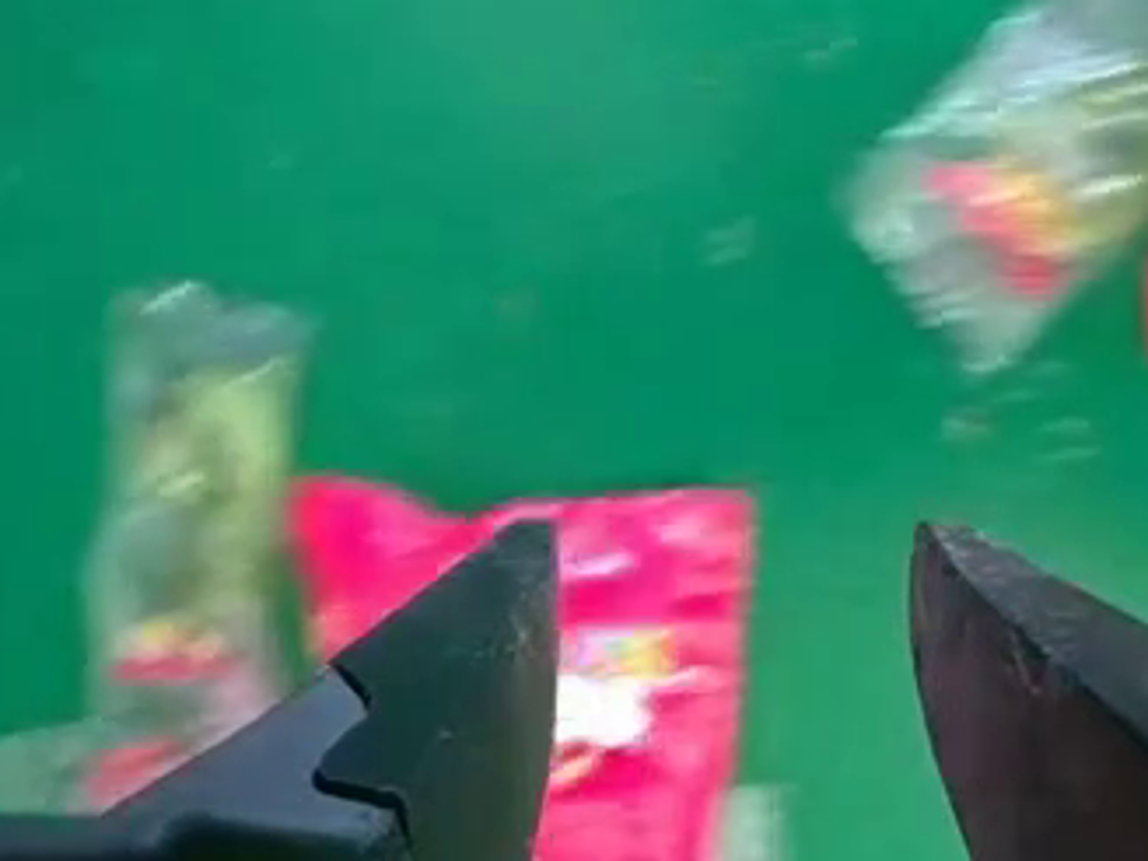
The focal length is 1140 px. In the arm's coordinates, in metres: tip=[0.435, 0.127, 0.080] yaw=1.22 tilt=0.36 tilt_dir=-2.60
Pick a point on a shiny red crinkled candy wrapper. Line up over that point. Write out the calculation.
Shiny red crinkled candy wrapper: at (656, 551)
Where the gripper would land: (859, 447)
Error right in the image ≈ -0.032 m
Error up in the image ≈ -0.018 m
Image right, in the arm's axes = (cos(yaw), sin(yaw)) = (cos(1.22), sin(1.22)) = (0.344, 0.939)
Image up, in the arm's axes = (-sin(yaw), cos(yaw)) = (-0.939, 0.344)
Move = error right * image right + error up * image up = -0.032 * (0.344, 0.939) + (-0.018) * (-0.939, 0.344) = (0.006, -0.036) m
New position = tip + move = (0.435, 0.127) + (0.006, -0.036) = (0.441, 0.091) m
Length of the move = sqrt(0.006^2 + (-0.036)^2) = 0.036 m
Lined up to begin with (within 0.02 m)? 0.036 >= 0.02, so no
